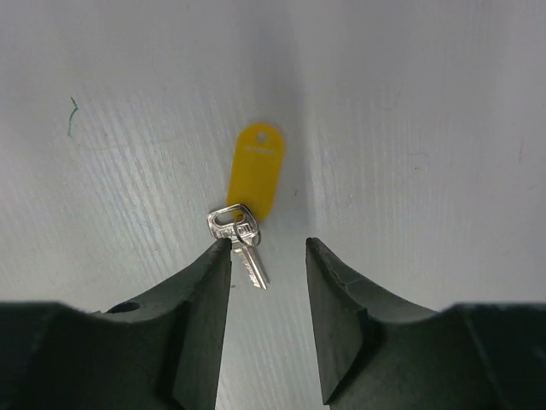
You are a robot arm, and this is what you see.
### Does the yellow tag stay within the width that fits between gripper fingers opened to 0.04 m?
Yes.

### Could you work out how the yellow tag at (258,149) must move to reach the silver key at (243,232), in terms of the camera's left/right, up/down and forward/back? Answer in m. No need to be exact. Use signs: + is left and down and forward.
(+0.01, +0.04, +0.01)

